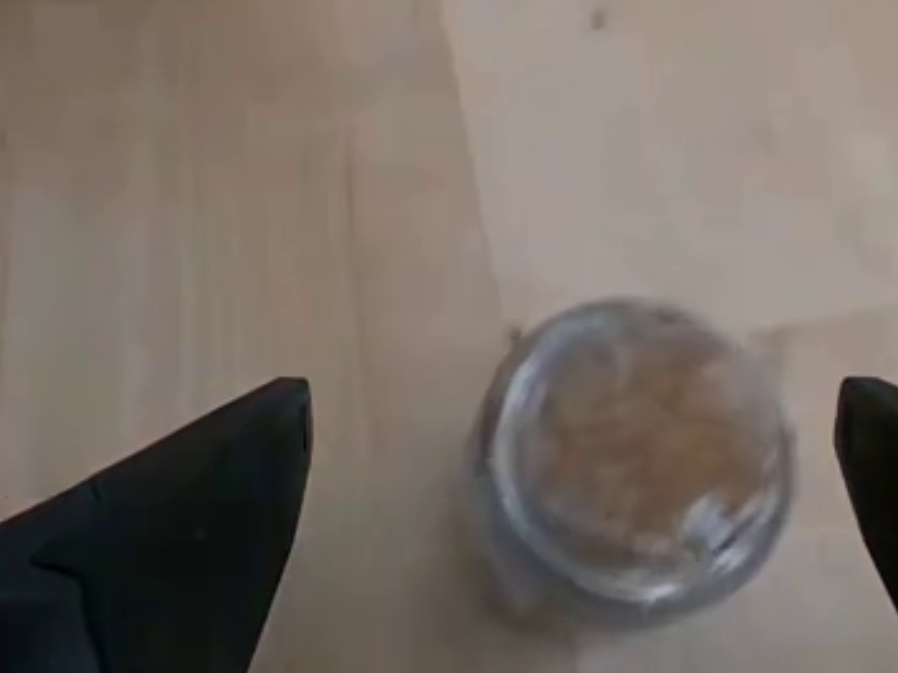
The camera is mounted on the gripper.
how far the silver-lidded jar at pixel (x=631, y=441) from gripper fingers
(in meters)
0.02 meters
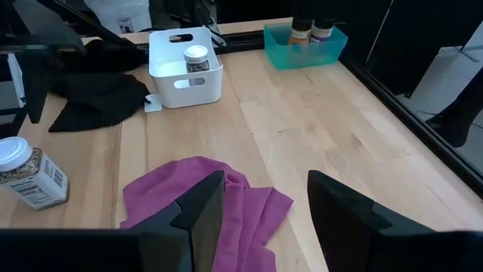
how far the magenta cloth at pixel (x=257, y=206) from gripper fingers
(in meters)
0.23 meters
